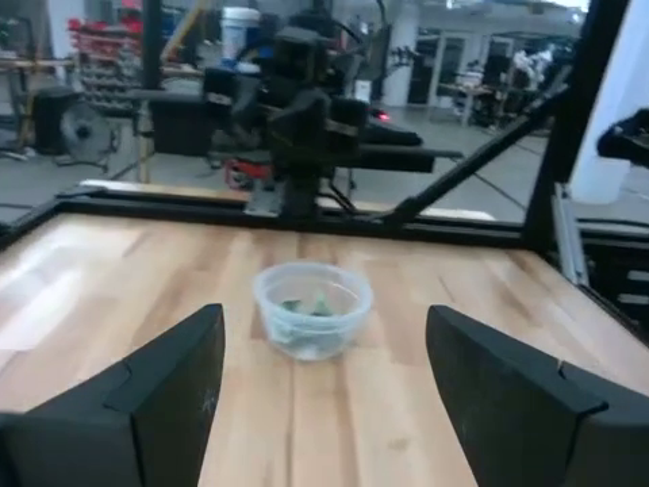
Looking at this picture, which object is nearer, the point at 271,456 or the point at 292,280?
the point at 271,456

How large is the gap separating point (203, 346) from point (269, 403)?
280mm

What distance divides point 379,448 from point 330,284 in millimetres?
161

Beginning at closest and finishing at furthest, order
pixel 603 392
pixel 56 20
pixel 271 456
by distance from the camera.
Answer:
pixel 603 392, pixel 271 456, pixel 56 20

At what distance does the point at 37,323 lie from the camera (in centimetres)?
38.6

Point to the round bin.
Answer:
(313, 310)

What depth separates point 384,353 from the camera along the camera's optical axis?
0.418m

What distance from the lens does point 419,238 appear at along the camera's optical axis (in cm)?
65.9

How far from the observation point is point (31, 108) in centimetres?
311.1

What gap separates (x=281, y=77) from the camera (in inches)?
18.02

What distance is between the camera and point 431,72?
3.818 metres

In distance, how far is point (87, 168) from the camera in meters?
3.259

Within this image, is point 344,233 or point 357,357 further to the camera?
point 344,233

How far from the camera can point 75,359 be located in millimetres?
353

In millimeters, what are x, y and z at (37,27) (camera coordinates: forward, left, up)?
(3134, 2181, 1639)

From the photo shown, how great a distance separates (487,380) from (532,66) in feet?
13.666

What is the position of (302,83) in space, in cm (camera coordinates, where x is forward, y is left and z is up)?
(45.8, 2.4, 16.7)

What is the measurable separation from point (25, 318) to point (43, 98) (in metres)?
3.451
